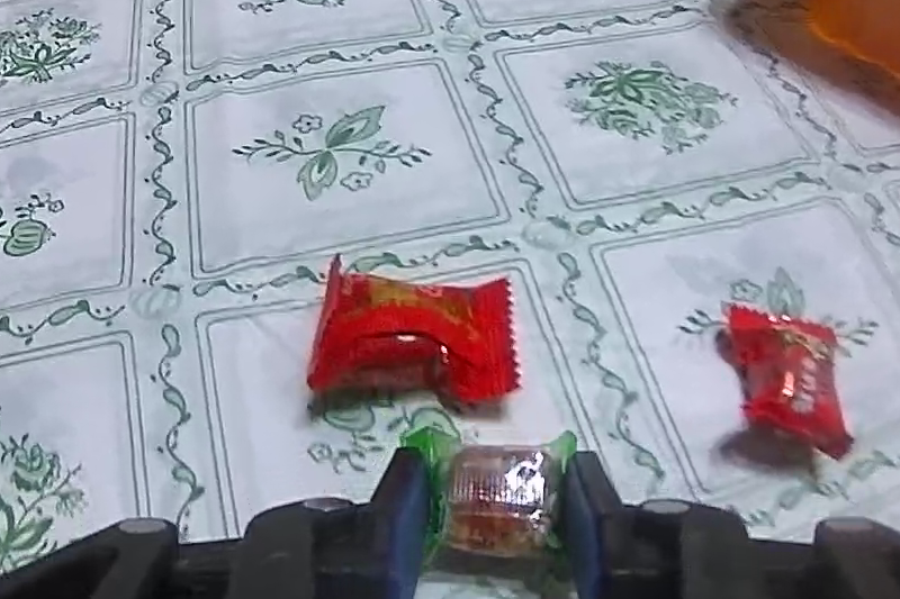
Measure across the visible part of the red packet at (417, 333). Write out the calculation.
Physical size ≈ 4.4 cm
Opposite edges: (316, 329), (513, 338)
Apparent size = √((513 - 316)² + (338 - 329)²) = 197 px
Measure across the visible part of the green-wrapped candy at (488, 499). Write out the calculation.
Physical size ≈ 2.0 cm
Opposite edges: (487, 555), (489, 445)
Apparent size = √((489 - 487)² + (555 - 445)²) = 110 px
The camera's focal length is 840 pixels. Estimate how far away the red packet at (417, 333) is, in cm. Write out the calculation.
Distance from the camera = focal length × physical size / apparent size = 840 × 4.4 / 197 = 18.8 cm
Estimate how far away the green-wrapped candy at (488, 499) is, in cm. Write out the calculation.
Distance from the camera = focal length × physical size / apparent size = 840 × 2.0 / 110 = 15.3 cm
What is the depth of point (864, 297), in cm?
21.6
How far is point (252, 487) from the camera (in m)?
0.17
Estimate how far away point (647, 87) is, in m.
0.26
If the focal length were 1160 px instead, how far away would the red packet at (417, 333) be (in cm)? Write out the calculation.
Distance from the camera = focal length × physical size / apparent size = 1160 × 4.4 / 197 = 25.9 cm
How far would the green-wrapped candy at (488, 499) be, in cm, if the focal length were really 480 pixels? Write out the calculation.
Distance from the camera = focal length × physical size / apparent size = 480 × 2.0 / 110 = 8.7 cm
